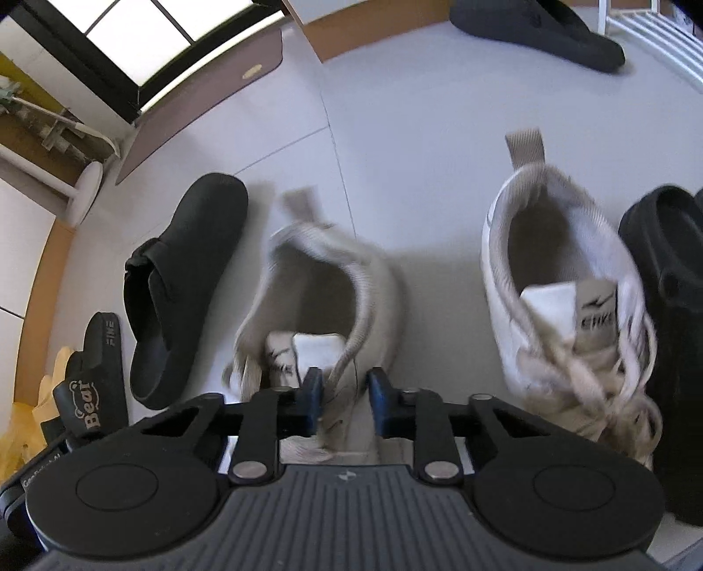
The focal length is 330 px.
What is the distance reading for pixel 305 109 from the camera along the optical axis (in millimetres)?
429

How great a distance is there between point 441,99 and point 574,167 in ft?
0.57

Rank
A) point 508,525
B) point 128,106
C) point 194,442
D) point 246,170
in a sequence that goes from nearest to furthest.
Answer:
point 508,525, point 194,442, point 246,170, point 128,106

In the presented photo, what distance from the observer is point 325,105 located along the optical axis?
1.346ft

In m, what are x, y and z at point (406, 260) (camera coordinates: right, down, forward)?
(0.050, -0.031, 0.276)

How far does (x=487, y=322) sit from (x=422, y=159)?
177mm

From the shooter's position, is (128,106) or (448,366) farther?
(128,106)

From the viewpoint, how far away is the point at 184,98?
28.45 inches

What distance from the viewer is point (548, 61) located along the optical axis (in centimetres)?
27.3

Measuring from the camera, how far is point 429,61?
35.5 centimetres

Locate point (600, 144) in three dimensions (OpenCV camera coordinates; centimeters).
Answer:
(24.9, -15.0, 22.3)

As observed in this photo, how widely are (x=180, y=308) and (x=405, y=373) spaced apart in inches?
8.50

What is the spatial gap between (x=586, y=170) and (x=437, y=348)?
21.9 centimetres

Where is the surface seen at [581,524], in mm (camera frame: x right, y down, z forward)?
(39, 38, 33)

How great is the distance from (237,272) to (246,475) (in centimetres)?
33.2

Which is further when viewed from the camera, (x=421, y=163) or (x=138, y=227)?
(x=138, y=227)

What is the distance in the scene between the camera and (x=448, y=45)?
0.35m

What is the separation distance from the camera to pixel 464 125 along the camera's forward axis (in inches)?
11.63

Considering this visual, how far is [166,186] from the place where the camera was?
0.54 m

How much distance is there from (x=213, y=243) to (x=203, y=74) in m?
0.81

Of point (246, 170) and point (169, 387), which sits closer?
point (169, 387)

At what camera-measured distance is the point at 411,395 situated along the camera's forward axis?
0.308 feet

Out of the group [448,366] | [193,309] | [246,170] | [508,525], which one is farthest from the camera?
[246,170]
